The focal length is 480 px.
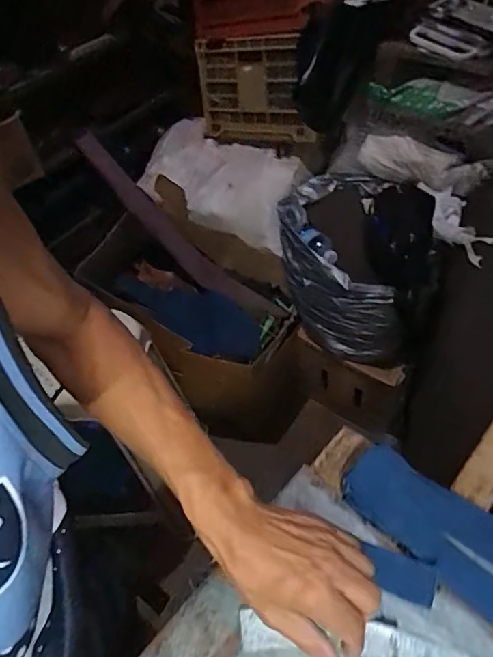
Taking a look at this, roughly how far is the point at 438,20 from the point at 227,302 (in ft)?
3.174

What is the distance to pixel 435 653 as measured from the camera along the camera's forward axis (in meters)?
0.398

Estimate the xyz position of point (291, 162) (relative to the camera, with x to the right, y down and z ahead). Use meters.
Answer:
(0.149, -0.553, 1.600)

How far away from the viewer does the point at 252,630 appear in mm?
416

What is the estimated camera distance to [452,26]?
3.798 feet

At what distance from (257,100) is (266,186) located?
27.4 cm

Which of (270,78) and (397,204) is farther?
(270,78)

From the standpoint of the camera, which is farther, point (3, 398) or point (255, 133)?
point (255, 133)

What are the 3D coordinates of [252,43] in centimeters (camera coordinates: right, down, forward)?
(1.8, -86.6, 146.2)

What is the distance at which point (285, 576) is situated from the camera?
13.38 inches

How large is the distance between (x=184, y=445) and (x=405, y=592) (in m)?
0.238

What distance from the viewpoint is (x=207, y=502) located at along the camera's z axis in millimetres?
364

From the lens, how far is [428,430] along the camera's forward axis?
1.367m

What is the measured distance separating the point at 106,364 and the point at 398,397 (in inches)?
45.91

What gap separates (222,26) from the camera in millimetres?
1482

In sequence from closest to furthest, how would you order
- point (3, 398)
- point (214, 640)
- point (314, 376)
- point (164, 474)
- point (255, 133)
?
point (3, 398)
point (164, 474)
point (214, 640)
point (314, 376)
point (255, 133)

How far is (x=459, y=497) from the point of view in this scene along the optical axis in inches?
18.75

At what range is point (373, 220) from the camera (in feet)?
3.962

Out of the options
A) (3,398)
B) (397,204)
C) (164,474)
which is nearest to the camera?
(3,398)

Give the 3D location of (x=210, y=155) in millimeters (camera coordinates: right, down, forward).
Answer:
(-128, -618, 1716)

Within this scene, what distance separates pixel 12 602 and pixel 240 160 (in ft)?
5.236

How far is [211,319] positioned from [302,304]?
0.367 m

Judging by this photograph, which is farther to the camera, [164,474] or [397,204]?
[397,204]
